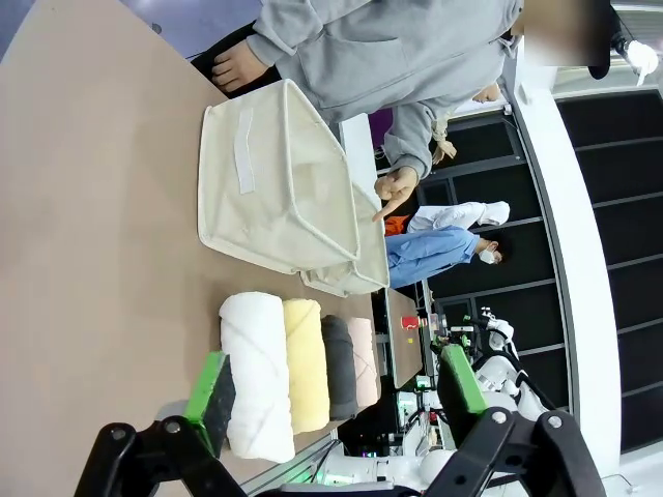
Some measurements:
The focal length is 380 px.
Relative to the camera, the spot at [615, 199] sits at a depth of 321 cm.
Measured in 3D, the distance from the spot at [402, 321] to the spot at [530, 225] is 250 cm.
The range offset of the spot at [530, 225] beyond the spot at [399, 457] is 284 cm.
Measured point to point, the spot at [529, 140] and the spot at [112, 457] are 453 cm apart.
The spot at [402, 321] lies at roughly 224 cm from the camera.
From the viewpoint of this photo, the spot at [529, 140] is 373 cm away.
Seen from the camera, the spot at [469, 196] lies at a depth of 414 cm.
